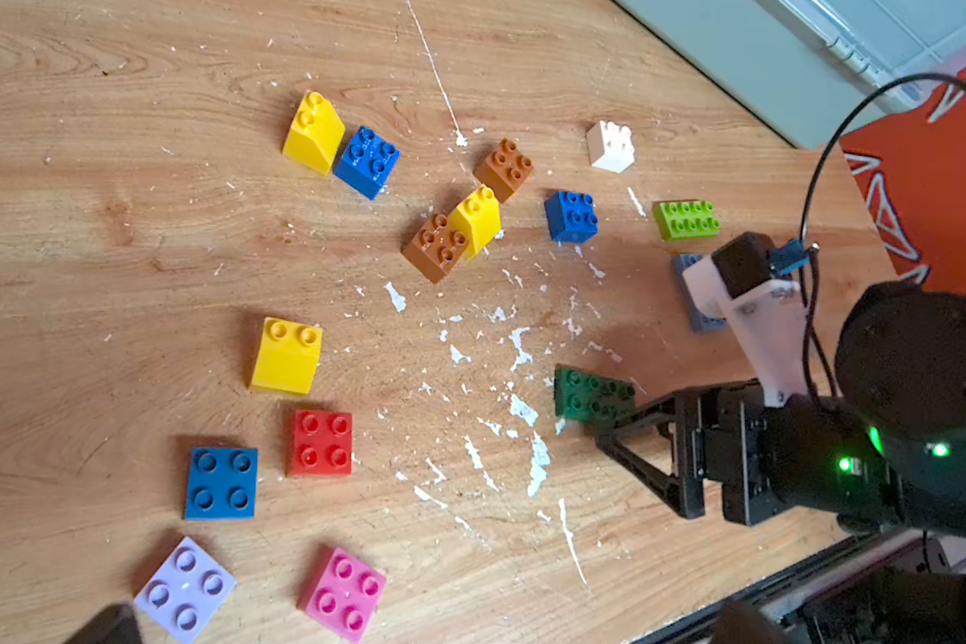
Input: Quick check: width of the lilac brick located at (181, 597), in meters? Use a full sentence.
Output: To fit around the lilac brick located at (181, 597), the fingers should spread 0.031 meters.
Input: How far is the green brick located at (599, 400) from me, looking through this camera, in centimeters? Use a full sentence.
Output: The green brick located at (599, 400) appears at a camera distance of 40.9 centimeters.
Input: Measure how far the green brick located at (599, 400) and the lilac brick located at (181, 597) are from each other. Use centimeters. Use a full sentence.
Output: The actual distance between the green brick located at (599, 400) and the lilac brick located at (181, 597) is close to 28.4 centimeters.
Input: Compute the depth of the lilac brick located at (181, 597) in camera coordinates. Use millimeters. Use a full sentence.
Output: The z-distance from the camera to the lilac brick located at (181, 597) is 259 millimeters.
